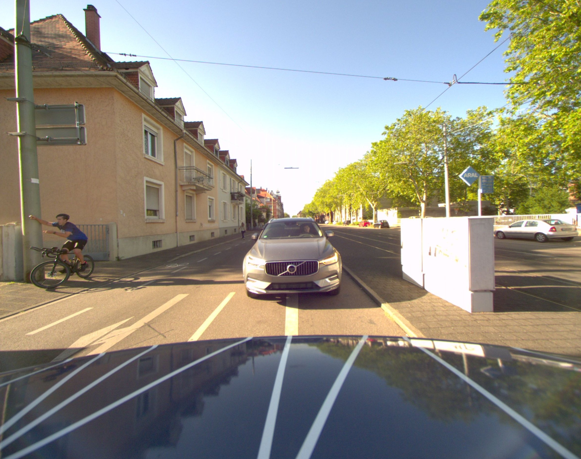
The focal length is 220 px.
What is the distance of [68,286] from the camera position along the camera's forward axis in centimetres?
624

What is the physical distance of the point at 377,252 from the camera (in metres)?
10.4

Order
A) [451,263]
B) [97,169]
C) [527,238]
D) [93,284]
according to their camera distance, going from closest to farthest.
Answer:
[451,263] → [93,284] → [97,169] → [527,238]

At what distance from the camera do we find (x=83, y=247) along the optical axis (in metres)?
6.45

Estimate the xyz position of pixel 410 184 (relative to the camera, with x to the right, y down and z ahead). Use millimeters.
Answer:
(18199, -6798, 33622)

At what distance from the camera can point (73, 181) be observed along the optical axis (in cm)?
915

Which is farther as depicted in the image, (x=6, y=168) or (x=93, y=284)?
(x=6, y=168)

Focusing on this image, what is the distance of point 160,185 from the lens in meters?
12.3

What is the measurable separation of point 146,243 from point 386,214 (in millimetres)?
47651

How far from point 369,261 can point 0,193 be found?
49.5 feet

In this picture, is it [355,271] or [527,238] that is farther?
[527,238]

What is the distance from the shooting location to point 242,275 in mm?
4003

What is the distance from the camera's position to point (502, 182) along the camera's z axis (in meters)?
41.6

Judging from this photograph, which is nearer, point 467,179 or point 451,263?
point 451,263

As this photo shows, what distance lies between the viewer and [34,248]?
590 centimetres

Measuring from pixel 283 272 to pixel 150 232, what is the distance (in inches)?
412

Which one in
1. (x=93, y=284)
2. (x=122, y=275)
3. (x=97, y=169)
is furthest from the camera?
(x=97, y=169)

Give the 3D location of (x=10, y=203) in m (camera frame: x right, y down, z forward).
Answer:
(-11.54, -1.07, 9.21)

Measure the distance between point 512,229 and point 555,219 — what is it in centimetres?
437

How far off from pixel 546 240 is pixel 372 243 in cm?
1041

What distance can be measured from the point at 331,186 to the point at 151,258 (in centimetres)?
6857

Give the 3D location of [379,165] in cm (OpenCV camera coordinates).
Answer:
(1070, -770, 2675)

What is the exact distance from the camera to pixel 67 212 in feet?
30.4
